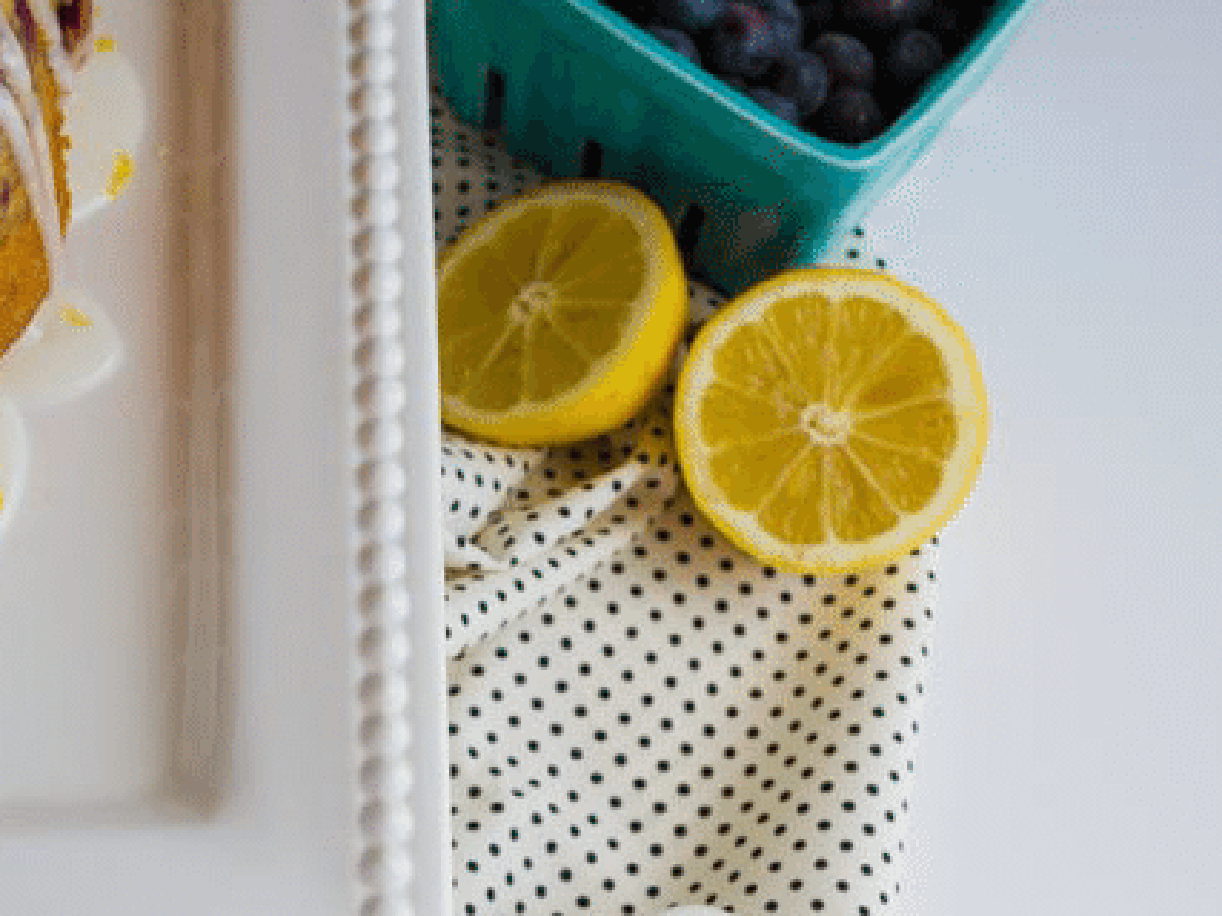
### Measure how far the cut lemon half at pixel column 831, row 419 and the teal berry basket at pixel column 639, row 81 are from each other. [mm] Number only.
73

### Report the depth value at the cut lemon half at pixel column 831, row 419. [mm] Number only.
725

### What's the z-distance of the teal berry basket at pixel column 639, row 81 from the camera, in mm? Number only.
725

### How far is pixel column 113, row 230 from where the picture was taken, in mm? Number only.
675

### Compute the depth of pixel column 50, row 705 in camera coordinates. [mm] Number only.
644

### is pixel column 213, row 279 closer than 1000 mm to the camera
Yes.

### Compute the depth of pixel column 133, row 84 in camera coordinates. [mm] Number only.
682

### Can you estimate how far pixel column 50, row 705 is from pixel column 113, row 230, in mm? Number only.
90

